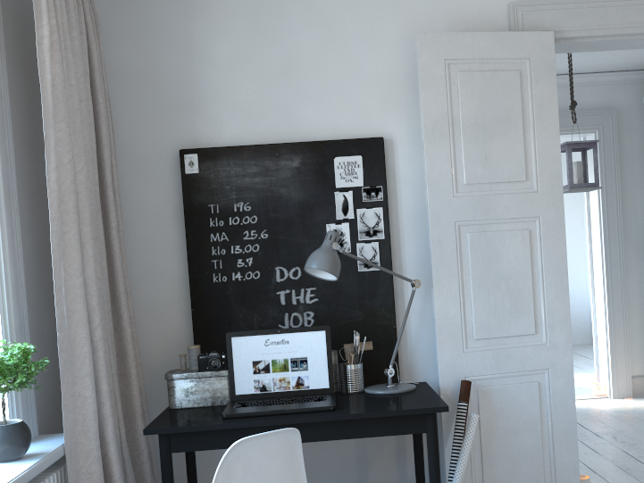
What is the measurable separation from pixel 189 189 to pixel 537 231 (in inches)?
64.2

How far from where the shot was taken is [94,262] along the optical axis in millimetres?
3064

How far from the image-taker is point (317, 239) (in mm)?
3713

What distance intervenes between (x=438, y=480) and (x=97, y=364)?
1381mm

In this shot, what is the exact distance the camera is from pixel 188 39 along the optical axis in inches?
150

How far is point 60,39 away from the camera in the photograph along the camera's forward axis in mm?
3065

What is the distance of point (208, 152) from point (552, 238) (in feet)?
5.43

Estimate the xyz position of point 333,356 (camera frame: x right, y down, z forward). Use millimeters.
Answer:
(52, 517, 3528)

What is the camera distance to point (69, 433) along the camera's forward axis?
2867mm

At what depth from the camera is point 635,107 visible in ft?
22.5

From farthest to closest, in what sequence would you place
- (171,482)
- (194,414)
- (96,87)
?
(96,87) > (194,414) > (171,482)

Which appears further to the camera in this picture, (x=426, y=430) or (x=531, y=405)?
(x=531, y=405)

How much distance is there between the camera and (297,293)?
3705 mm

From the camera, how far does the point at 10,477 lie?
7.89ft

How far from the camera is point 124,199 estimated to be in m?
3.78

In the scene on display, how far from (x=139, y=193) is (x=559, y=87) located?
14.3ft

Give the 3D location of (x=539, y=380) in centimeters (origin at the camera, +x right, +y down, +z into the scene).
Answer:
(103, 66, 366)

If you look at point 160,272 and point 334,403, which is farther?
point 160,272

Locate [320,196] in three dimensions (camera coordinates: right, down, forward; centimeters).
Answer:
(-1, -21, 372)

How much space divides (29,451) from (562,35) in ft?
9.60

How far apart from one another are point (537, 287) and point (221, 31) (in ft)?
6.24

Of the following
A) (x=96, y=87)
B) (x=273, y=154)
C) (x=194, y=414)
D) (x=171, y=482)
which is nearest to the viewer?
(x=171, y=482)

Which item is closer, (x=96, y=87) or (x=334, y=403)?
(x=334, y=403)
